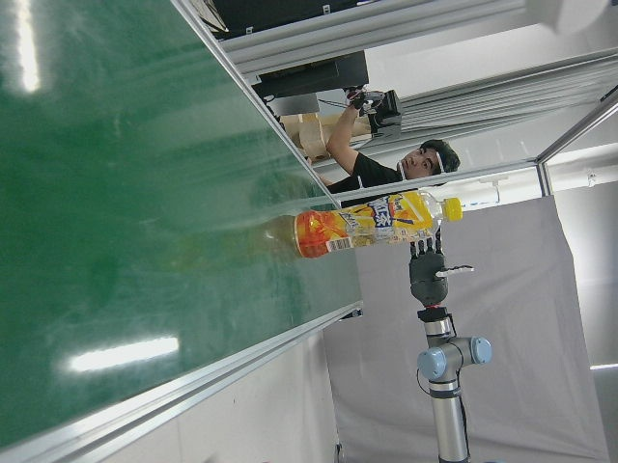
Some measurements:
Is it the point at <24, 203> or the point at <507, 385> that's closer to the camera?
the point at <24, 203>
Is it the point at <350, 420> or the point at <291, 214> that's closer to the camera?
the point at <291, 214>
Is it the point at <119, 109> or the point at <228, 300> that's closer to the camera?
the point at <119, 109>
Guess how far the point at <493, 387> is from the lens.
around 1572 mm
